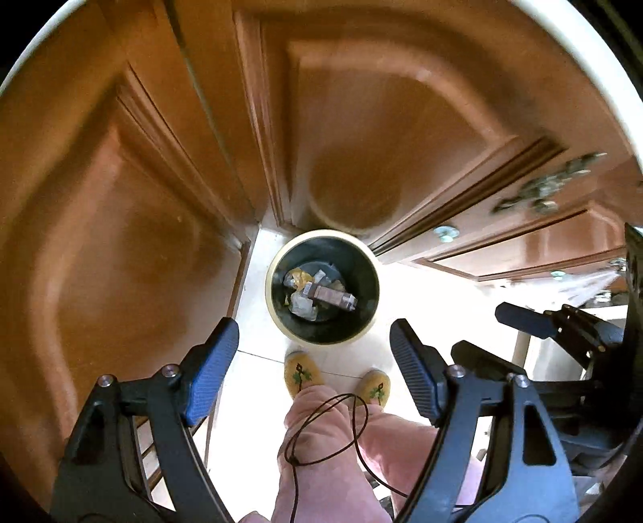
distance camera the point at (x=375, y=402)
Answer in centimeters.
59.9 cm
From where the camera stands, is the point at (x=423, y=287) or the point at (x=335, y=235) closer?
the point at (x=335, y=235)
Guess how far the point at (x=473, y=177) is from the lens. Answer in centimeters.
20.1 cm
